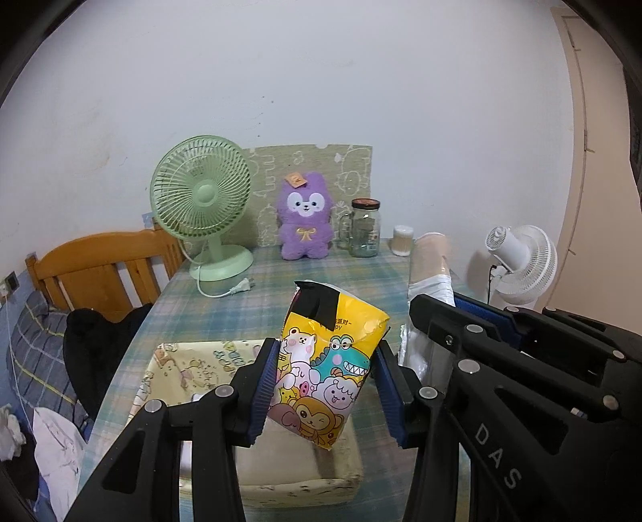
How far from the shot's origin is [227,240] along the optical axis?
0.669 meters

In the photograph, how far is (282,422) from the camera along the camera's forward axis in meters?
0.105

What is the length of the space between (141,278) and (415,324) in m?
0.831

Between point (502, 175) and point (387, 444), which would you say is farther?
point (502, 175)

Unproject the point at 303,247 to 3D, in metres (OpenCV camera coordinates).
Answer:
(-0.049, -0.079, 0.595)

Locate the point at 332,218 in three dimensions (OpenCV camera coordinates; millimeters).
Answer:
(27, -175, 680)

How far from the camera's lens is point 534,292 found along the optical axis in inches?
22.08

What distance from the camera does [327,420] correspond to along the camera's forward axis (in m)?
0.099

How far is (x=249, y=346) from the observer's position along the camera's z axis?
9.30 inches

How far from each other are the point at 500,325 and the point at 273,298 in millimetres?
424

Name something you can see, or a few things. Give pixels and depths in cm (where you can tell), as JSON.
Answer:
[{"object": "wooden chair", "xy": [104, 265]}, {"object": "pale yellow fabric storage box", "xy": [188, 365], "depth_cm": 23.8}]

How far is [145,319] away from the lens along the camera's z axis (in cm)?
40.2

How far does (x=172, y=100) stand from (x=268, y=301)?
597 millimetres

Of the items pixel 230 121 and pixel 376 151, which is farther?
pixel 376 151

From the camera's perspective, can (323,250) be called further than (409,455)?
Yes

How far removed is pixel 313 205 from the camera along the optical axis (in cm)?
57.7

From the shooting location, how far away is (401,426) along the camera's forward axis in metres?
0.063

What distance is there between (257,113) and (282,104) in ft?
0.223
